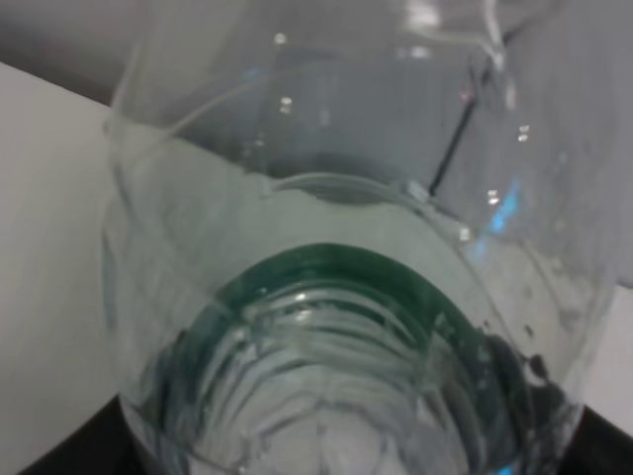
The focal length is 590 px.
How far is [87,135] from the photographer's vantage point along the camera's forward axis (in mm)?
348

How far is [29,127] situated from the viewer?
1.131 ft

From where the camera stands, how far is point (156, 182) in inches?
13.21

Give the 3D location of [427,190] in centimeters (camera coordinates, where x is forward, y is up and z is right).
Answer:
(36.1, 3.1, 6.9)

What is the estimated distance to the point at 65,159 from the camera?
13.24 inches

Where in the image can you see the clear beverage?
(327, 407)

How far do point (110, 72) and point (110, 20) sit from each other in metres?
0.041

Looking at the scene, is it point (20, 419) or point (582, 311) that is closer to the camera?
point (20, 419)

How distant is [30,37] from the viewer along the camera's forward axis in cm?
36.7

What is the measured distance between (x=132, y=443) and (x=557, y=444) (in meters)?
0.055

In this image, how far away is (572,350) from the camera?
1.049 feet

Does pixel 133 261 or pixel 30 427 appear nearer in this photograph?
pixel 30 427

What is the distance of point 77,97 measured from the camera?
362 millimetres

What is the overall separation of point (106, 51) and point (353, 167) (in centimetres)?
16.2

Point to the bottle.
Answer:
(335, 297)

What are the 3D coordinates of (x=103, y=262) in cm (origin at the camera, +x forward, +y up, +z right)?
(30.6, -1.1, -10.8)

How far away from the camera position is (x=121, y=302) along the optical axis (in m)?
0.296

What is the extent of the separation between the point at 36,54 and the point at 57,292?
172 millimetres

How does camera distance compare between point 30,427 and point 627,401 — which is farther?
point 627,401
